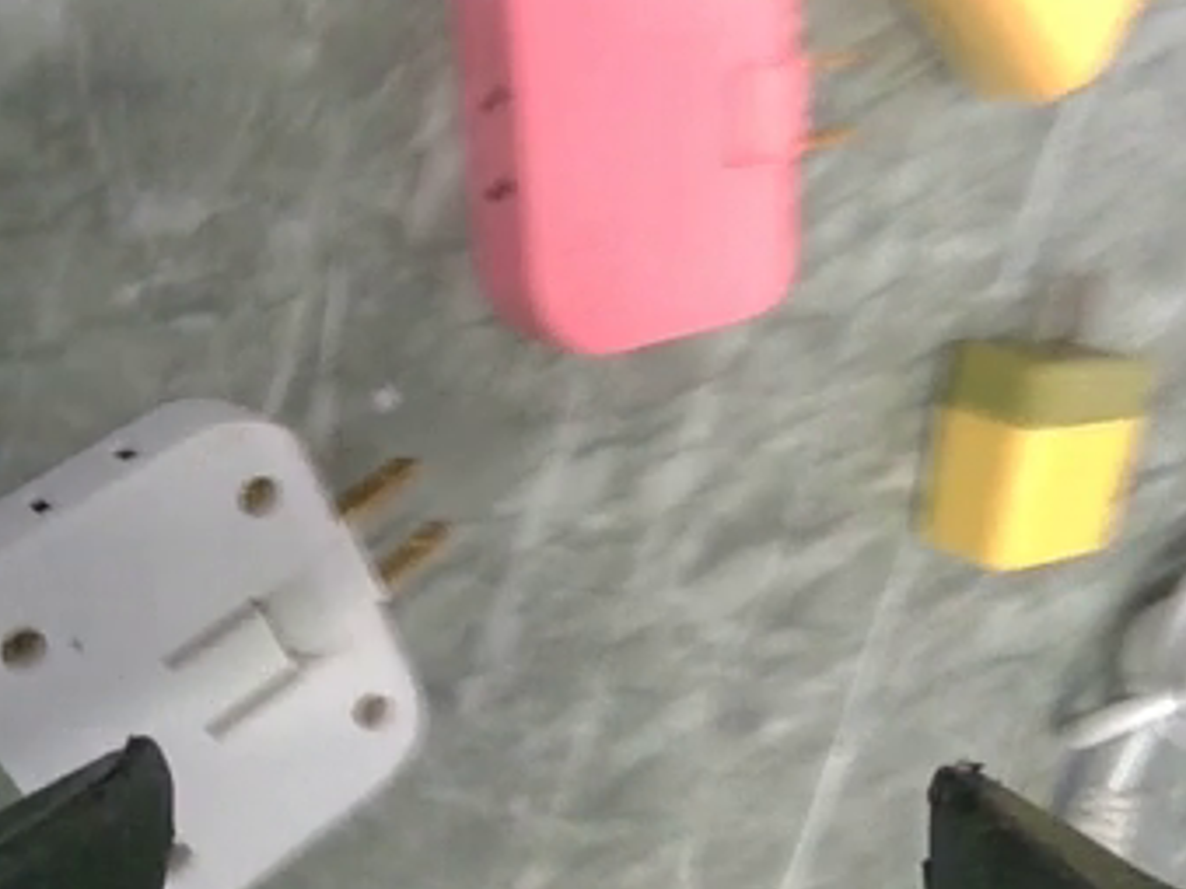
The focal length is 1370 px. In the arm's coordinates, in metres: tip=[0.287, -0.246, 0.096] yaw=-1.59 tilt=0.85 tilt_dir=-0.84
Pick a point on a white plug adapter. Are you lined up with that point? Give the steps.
White plug adapter: at (176, 635)
Where the gripper would land, going straight down: (282, 636)
Offset right in the picture: about -0.015 m
Offset up in the picture: about 0.004 m
Picture right, in the arm's axes = (cos(yaw), sin(yaw)) = (cos(-1.59), sin(-1.59)) = (-0.019, -1.000)
Picture up, in the arm's axes = (-sin(yaw), cos(yaw)) = (1.000, -0.019)
Move = offset right * picture right + offset up * picture up = -0.015 * (-0.019, -1.000) + 0.004 * (1.000, -0.019) = (0.004, 0.015) m
Target = tip + move = (0.287, -0.246) + (0.004, 0.015) = (0.291, -0.231) m
Length of the move = sqrt(0.004^2 + 0.015^2) = 0.016 m
Lined up (within 0.02 m)? 0.016 < 0.02, so yes
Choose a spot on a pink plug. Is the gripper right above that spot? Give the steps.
Pink plug: at (631, 106)
Where the gripper would land, going straight down: (282, 636)
Offset right in the picture: about 0.056 m
Offset up in the picture: about 0.071 m
Picture right, in the arm's axes = (cos(yaw), sin(yaw)) = (cos(-1.59), sin(-1.59)) = (-0.019, -1.000)
Picture up, in the arm's axes = (-sin(yaw), cos(yaw)) = (1.000, -0.019)
Move = offset right * picture right + offset up * picture up = 0.056 * (-0.019, -1.000) + 0.071 * (1.000, -0.019) = (0.070, -0.057) m
Target = tip + move = (0.287, -0.246) + (0.070, -0.057) = (0.357, -0.303) m
Length of the move = sqrt(0.070^2 + (-0.057)^2) = 0.090 m
Lined up (within 0.02 m)? 0.090 >= 0.02, so no
